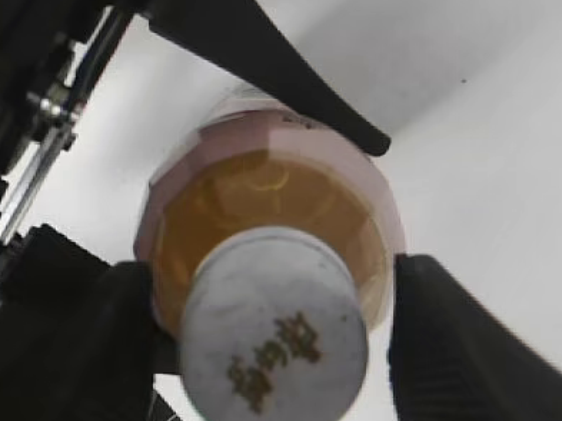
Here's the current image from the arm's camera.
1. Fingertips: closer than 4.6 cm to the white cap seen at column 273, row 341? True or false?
True
